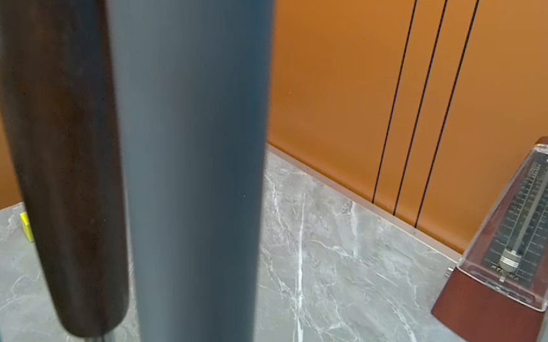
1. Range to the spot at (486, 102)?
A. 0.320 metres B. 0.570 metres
B.
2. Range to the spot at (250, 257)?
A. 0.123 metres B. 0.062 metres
B.
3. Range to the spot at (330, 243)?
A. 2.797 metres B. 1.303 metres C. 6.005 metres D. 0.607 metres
D.
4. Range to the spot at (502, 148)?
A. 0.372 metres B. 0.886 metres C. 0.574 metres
C.
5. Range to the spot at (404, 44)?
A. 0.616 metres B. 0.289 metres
A.
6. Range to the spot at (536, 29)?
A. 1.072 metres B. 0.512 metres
B.
